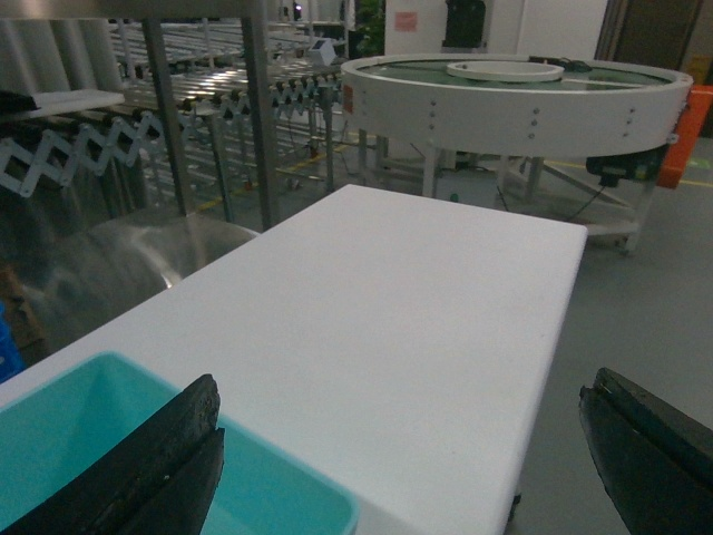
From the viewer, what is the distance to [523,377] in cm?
46.2

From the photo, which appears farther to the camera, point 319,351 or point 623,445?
point 319,351

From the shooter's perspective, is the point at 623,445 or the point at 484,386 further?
the point at 484,386

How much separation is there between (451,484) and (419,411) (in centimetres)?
7.7

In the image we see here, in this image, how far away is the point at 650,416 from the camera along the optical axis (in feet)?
0.27

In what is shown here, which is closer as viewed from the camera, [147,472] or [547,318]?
[147,472]

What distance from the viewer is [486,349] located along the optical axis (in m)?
0.50

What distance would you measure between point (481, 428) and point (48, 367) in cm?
44.9

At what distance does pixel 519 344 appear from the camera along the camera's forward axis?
50.9cm

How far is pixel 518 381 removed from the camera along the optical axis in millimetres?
457

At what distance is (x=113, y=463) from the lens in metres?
0.07

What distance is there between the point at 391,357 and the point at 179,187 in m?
1.19

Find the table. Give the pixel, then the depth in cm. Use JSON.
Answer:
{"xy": [390, 302], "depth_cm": 58.6}

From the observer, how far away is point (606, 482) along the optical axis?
0.10 meters

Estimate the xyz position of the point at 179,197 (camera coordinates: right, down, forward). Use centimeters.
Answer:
(-60.1, -26.3, 145.2)

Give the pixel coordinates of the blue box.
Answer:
(101, 447)

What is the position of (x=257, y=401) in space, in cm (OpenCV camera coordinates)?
(-10.4, 11.7, 43.2)

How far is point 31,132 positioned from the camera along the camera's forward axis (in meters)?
1.27

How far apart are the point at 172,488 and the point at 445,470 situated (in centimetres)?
32.6
